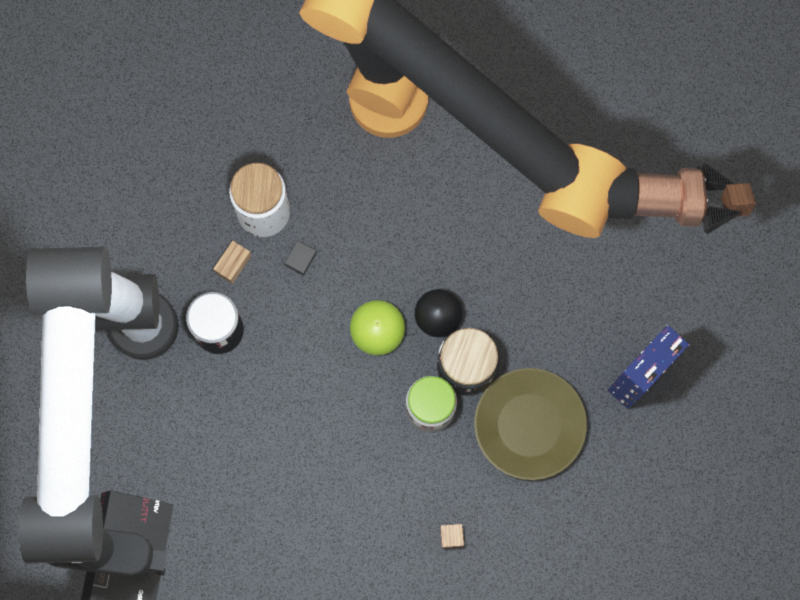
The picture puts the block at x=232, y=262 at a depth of 2.6 m.
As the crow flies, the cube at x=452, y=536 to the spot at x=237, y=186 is 0.6 m.
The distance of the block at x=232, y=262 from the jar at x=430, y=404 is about 0.4 m.
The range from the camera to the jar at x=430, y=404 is 2.5 m.
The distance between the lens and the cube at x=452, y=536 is 2.5 m.
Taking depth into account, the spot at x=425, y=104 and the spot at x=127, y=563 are 0.9 m apart.
